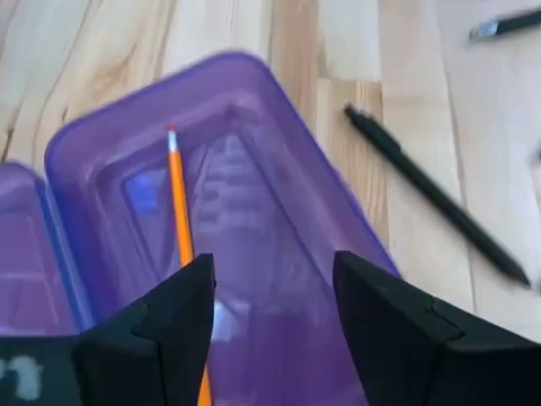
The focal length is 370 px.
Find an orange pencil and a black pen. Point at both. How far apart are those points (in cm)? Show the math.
Orange pencil: pixel (176, 161), depth ≈ 22.9 cm
Black pen: pixel (366, 124), depth ≈ 23.8 cm
Gap across the image ≈ 12.5 cm
Depth gap = 23.8 - 22.9 = 0.9 cm
Distance = √(gap across the image² + depth gap²) = √(12.5² + 0.9²) = 12.5 cm
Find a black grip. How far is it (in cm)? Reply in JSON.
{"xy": [529, 20], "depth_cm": 25.6}
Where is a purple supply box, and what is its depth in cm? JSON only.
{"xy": [276, 214], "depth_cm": 22.1}
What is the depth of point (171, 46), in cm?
27.4
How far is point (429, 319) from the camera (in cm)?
6.5
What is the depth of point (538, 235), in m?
0.208
